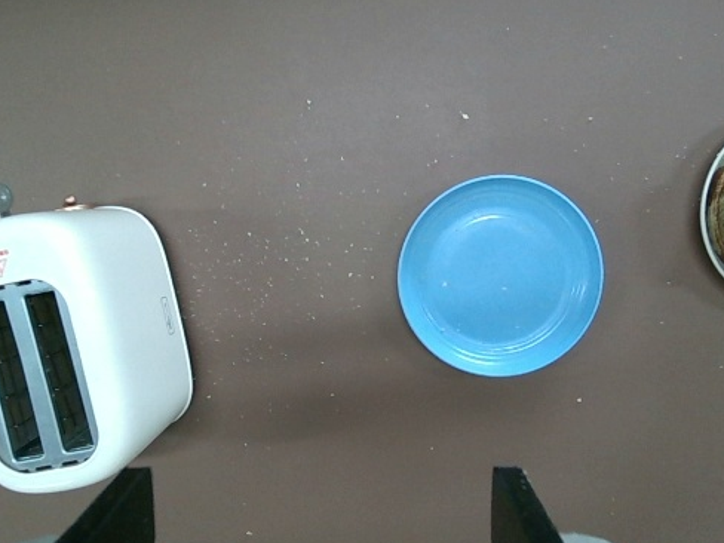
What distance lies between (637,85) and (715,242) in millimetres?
170

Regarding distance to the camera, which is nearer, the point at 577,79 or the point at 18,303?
the point at 18,303

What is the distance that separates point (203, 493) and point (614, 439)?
0.44 m

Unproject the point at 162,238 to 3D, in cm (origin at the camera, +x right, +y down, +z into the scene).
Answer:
(-20.5, -3.4, 58.9)

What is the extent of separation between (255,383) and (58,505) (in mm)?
263

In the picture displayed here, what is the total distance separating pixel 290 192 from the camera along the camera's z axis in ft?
1.90

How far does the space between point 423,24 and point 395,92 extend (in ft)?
0.23

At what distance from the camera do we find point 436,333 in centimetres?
57.9

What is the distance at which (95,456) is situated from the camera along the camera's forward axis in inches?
17.54

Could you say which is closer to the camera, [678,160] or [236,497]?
[678,160]

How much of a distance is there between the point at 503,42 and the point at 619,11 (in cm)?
11.4

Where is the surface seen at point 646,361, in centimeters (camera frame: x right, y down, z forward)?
(29.1, 9.2, 58.8)

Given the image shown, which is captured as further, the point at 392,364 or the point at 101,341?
the point at 392,364

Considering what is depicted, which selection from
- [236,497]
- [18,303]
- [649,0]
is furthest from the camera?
[236,497]

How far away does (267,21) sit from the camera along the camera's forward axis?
0.56m

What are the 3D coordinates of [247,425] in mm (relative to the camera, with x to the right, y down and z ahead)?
(-122, 163, 612)

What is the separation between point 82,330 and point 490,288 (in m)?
0.37

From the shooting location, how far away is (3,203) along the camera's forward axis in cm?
44.9

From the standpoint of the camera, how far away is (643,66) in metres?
0.55

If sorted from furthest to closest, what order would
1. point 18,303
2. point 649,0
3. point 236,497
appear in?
point 236,497 → point 649,0 → point 18,303

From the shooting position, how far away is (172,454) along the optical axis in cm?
61.8

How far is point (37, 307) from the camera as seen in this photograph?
1.469 feet

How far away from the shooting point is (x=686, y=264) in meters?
0.57
